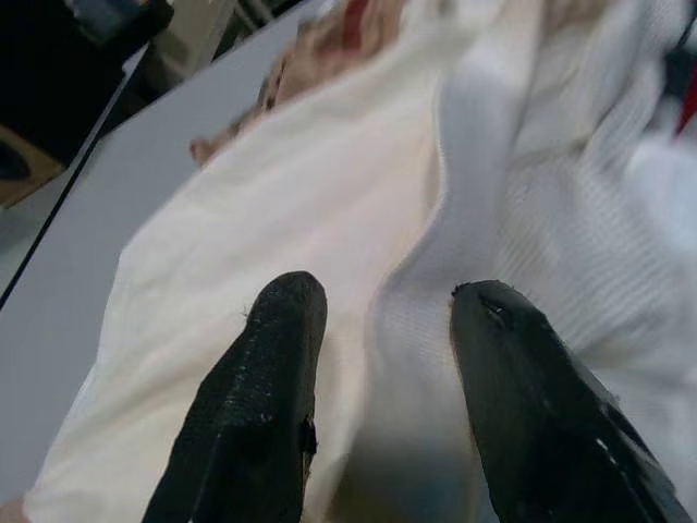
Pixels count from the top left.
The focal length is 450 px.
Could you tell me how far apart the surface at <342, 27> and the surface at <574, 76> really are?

Approximately 14.2 cm.

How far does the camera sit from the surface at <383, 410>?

9.3 cm.

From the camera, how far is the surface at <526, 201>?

12.7 cm or so.

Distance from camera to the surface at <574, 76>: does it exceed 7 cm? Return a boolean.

True

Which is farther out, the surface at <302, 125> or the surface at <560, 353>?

The surface at <302, 125> is the farther one.

